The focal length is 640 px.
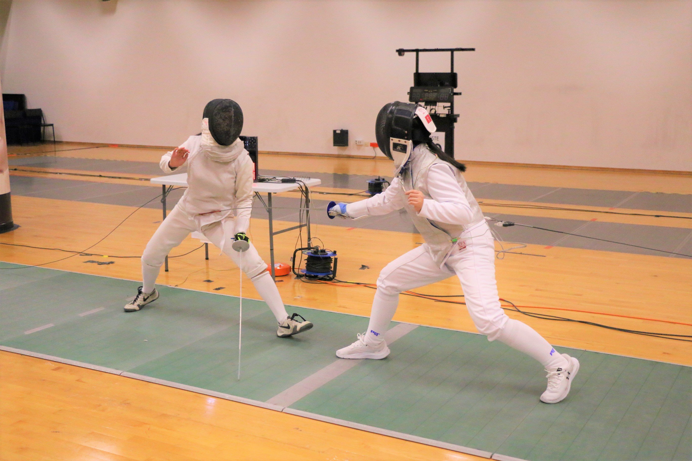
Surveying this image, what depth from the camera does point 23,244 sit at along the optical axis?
16.6 feet

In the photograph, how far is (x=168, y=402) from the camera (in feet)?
8.25

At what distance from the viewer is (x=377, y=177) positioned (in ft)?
28.2

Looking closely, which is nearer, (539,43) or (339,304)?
(339,304)

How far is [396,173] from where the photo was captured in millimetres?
2645

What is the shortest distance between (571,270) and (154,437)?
3.10 metres

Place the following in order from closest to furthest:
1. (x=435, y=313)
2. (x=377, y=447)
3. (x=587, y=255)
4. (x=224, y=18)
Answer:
(x=377, y=447) → (x=435, y=313) → (x=587, y=255) → (x=224, y=18)

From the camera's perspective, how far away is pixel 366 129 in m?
10.6

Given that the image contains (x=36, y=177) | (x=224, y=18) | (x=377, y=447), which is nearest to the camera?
(x=377, y=447)

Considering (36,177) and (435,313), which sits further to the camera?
(36,177)

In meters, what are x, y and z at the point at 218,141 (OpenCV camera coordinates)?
(-0.60, -0.42, 3.05)

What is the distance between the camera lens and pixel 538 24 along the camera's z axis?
9.20 meters

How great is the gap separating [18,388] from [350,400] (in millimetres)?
1363

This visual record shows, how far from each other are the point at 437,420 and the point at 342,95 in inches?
348

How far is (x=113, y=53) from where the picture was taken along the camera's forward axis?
1252cm

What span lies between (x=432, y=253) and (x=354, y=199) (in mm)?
4193

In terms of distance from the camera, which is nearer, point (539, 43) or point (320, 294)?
point (320, 294)

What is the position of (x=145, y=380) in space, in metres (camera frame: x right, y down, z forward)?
(-0.85, 0.63, 2.72)

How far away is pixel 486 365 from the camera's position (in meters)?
2.86

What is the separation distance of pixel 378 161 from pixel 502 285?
653cm

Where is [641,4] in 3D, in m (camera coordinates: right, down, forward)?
(3.95, -3.02, 8.61)

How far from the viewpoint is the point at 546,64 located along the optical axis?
9.24 meters

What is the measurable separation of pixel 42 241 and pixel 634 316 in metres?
4.34
